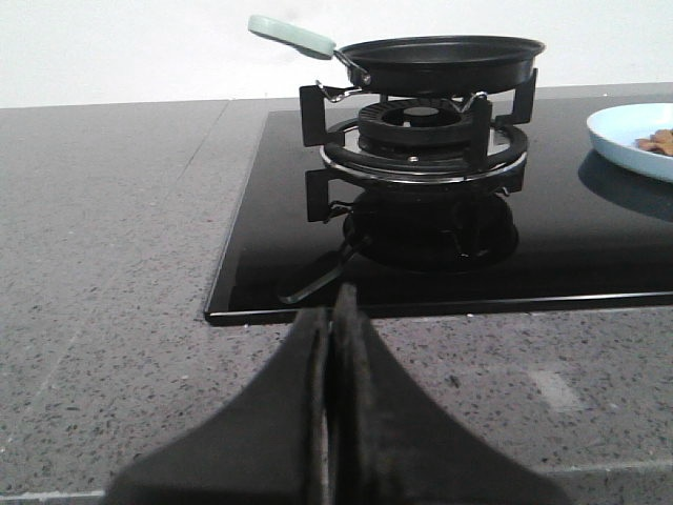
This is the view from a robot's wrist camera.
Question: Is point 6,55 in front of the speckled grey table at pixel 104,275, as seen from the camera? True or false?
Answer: false

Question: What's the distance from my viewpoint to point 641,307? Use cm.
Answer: Approximately 24.9 cm.

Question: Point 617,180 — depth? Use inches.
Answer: Point 617,180 sits about 15.2 in away.

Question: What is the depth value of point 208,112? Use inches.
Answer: It's about 25.3 in away.

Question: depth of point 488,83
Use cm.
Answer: 37.4 cm from the camera.

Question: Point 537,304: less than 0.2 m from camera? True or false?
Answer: false

